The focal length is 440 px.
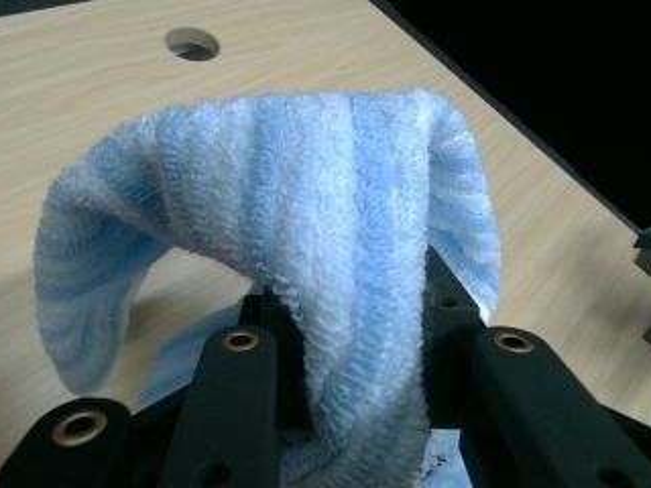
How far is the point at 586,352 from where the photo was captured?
1.186ft

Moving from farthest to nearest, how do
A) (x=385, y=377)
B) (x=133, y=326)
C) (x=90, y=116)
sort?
(x=90, y=116) > (x=133, y=326) > (x=385, y=377)

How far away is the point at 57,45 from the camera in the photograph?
36.1 centimetres

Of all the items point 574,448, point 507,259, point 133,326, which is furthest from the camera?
point 507,259

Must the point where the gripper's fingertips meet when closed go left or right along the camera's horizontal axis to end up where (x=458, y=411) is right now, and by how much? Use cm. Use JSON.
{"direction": "right", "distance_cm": 1.8}

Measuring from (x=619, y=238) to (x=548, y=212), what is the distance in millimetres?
82

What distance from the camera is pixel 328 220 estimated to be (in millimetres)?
79

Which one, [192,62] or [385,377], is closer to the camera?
[385,377]

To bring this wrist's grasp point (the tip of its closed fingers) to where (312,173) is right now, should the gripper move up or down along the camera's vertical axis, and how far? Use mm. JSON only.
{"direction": "up", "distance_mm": 20}

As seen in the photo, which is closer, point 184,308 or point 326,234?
point 326,234

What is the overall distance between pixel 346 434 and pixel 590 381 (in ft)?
1.129

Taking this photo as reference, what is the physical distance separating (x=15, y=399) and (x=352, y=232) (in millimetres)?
239

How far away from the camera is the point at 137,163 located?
9.2 cm

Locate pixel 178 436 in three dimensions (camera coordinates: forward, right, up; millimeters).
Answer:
(52, -18, -23)

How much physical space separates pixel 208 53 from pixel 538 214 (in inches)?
14.13

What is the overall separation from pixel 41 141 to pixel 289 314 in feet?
1.029

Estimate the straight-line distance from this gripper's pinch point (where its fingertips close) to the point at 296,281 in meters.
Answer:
0.036

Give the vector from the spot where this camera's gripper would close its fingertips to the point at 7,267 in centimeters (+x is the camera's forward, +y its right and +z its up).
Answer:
(14.5, -19.8, -0.7)

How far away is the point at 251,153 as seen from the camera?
0.084 meters

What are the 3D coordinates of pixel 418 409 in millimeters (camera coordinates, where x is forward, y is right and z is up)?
(79, 16, -30)

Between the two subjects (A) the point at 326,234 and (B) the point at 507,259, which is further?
(B) the point at 507,259

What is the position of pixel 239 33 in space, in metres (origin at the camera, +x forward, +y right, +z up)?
(0.445, -0.088, 0.215)

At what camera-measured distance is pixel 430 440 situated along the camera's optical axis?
0.085 m

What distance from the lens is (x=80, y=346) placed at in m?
0.161

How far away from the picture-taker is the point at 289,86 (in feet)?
1.401

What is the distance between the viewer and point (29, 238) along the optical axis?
0.891ft
